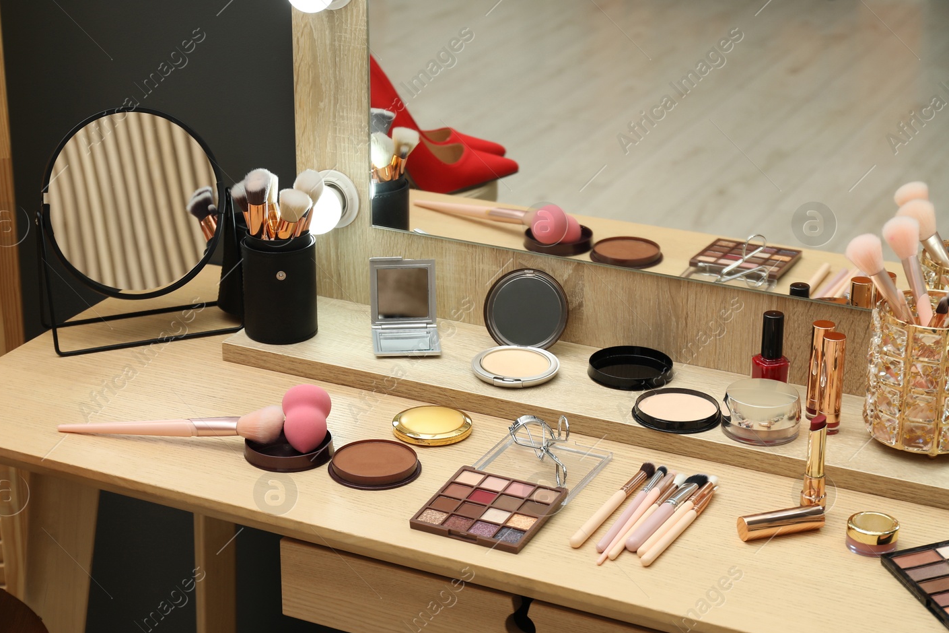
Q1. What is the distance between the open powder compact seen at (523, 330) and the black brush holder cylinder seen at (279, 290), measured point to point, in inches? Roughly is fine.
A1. approx 9 in

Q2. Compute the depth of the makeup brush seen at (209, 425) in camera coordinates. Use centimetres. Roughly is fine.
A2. Estimated at 140 cm.

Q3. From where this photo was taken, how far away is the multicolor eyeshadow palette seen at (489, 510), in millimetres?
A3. Estimated at 1310 mm.

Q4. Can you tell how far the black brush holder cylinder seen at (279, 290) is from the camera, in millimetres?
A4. Around 1508 mm.

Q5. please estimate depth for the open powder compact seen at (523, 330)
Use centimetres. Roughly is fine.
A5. 151 cm or so.

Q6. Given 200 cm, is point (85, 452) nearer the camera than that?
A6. Yes.

